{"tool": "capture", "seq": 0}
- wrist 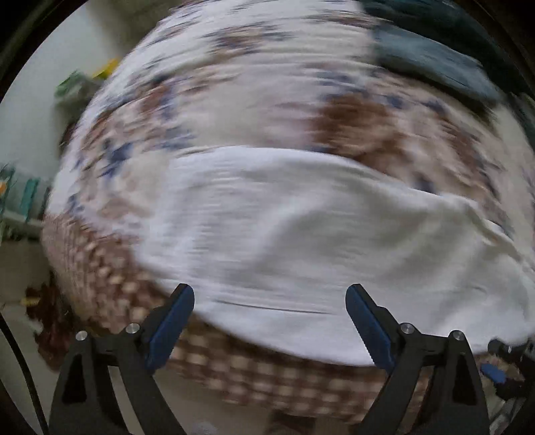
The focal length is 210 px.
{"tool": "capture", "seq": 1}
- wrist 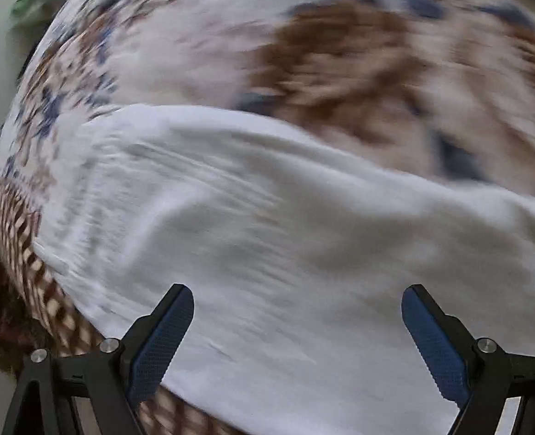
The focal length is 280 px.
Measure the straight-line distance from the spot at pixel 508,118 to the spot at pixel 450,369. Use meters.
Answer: 0.214
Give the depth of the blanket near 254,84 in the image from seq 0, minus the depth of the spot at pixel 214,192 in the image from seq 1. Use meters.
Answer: 0.083
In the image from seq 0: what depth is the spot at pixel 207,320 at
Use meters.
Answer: 0.205
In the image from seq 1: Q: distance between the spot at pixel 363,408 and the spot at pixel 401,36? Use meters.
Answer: 0.308
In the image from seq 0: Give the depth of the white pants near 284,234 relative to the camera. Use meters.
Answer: 0.218
